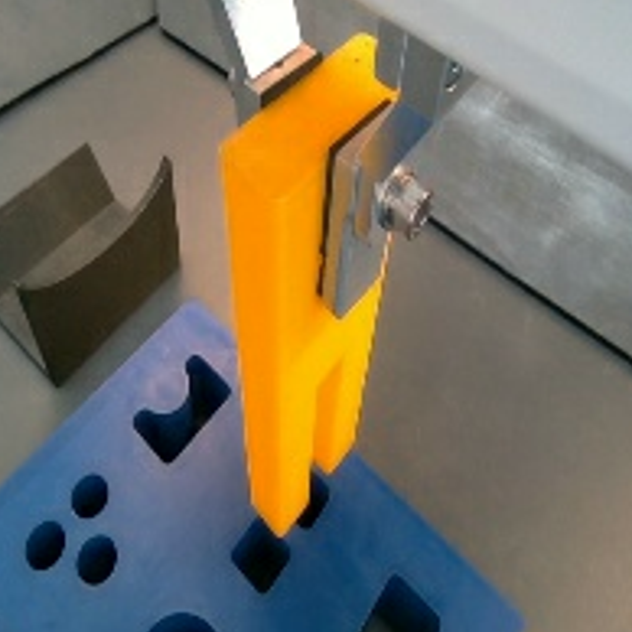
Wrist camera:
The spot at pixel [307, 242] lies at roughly 0.127 m from the camera.
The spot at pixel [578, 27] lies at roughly 0.066 m from the camera.
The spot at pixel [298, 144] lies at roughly 0.121 m from the camera.
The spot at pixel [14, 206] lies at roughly 0.363 m from the camera.
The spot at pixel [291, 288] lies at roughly 0.131 m from the camera.
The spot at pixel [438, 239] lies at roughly 0.448 m from the camera.
